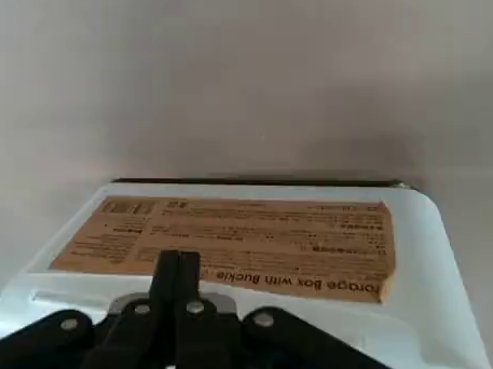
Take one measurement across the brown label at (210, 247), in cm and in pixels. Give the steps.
Real span ~ 15.2 cm
Edge pixels: (68, 243), (394, 253)
Apparent span = sqrt((394 - 68)**2 + (253 - 243)**2) = 326 px
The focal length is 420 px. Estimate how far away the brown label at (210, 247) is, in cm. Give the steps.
Distance = focal length * real span / apparent span = 420 * 15.2 / 326 = 19.6 cm
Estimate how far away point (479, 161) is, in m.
0.196
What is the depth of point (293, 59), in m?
0.199
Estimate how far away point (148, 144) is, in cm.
25.1
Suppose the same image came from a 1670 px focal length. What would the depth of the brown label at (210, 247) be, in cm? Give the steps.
Distance = focal length * real span / apparent span = 1670 * 15.2 / 326 = 77.9 cm
